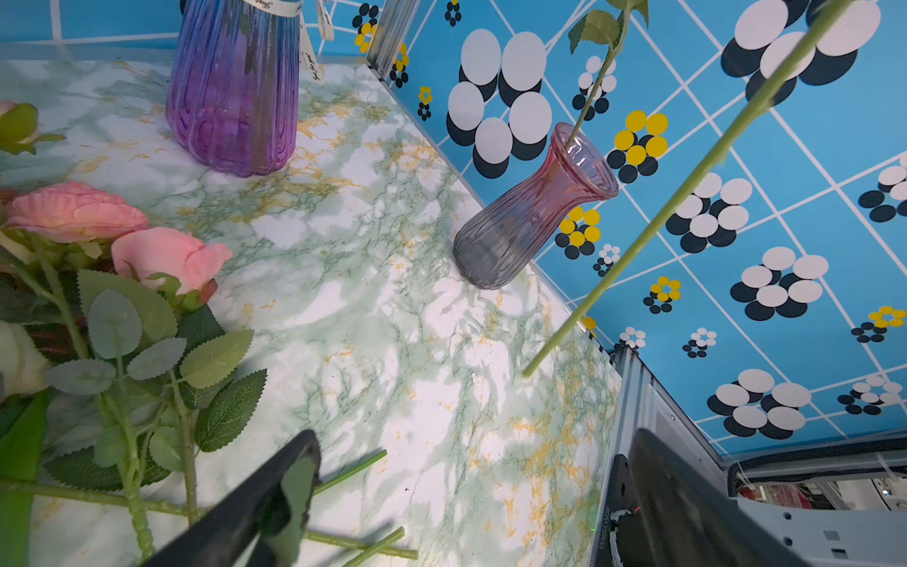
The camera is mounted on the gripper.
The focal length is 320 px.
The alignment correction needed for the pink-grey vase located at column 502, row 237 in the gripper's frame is 4.4 cm right and 6.6 cm down.
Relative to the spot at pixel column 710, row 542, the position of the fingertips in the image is higher.
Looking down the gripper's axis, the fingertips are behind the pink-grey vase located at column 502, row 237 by 32.1 cm.
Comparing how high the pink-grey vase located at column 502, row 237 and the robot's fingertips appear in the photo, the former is higher.
